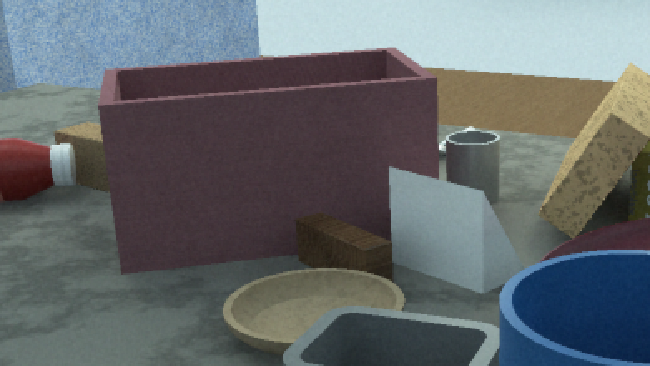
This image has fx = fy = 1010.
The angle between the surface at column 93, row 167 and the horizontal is 90 degrees.
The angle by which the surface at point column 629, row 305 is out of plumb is 0 degrees.
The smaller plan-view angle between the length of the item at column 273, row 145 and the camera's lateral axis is 9 degrees.
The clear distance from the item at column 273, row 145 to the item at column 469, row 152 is 2.4 centimeters.
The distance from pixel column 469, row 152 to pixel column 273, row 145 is 14.4 centimeters.
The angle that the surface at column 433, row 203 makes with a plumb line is 0 degrees.
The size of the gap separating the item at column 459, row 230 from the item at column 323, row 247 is 2.2 centimeters.
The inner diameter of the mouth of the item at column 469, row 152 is 3.2 centimeters.
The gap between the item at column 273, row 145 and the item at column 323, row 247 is 0.4 centimeters.
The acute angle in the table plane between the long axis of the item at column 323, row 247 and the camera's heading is 34 degrees.
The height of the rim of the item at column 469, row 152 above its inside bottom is 4.0 centimeters.
